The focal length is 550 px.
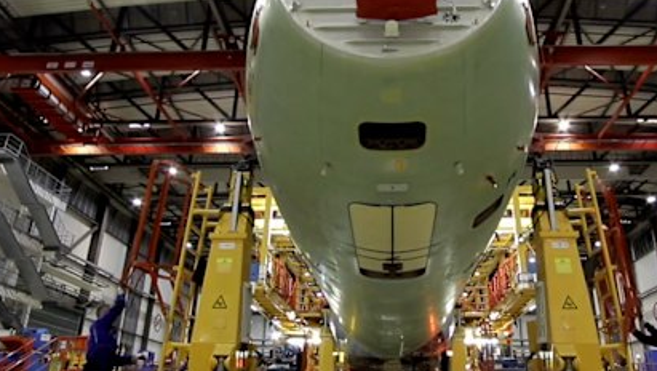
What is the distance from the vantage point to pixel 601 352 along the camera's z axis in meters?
4.75

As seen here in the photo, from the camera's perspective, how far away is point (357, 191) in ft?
9.39

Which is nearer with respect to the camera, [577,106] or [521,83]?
[521,83]

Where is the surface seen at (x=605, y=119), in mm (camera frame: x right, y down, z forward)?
(11105, -2663, 21301)

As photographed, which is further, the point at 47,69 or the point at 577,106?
the point at 577,106

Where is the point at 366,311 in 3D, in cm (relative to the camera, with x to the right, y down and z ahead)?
(40, 124, 549)

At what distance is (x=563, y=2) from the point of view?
15.1 m

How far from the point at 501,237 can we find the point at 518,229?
1460 mm

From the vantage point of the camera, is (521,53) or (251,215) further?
(251,215)

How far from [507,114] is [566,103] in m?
20.0

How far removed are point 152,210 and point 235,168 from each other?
31.0m

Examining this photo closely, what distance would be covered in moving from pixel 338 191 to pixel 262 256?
5871 mm

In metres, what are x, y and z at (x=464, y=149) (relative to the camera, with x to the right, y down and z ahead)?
(0.65, -0.17, 2.57)

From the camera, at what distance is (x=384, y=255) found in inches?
141

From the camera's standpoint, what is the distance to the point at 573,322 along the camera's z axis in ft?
15.1

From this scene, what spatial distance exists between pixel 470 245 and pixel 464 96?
1.62 m

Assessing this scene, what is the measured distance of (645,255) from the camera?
33.7m

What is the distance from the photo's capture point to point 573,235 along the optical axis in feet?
16.3

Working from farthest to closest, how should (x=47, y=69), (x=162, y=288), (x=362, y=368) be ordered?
(x=162, y=288) > (x=47, y=69) > (x=362, y=368)

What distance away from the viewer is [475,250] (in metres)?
3.91

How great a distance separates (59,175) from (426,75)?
29684mm

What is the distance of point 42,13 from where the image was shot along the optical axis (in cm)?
1777

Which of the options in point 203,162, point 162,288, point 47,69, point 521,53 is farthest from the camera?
point 162,288
